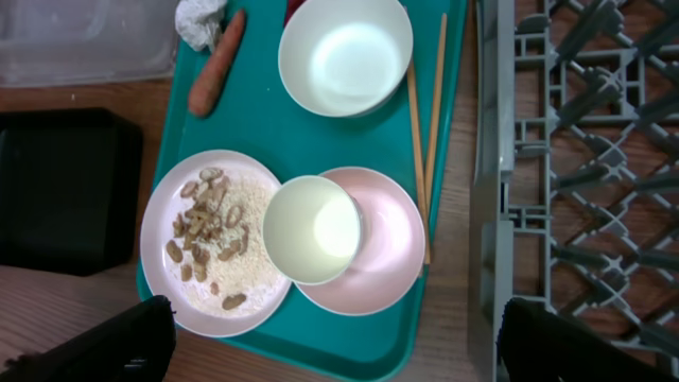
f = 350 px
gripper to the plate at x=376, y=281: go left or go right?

From what I can see, right.

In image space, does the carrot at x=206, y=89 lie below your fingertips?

Nope.

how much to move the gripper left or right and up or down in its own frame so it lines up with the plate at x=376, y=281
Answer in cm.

It's 3.3 cm to the right and 12.6 cm down in the gripper's frame.

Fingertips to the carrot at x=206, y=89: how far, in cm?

Around 33.0 cm to the carrot at x=206, y=89.

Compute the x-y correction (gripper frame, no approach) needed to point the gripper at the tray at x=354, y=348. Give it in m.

To line the gripper up with the tray at x=354, y=348 in its own frame, it should move 0.016 m to the right and 0.194 m down.

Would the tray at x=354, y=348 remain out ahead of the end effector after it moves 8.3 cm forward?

yep

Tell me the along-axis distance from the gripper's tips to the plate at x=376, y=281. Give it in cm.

About 16.7 cm.

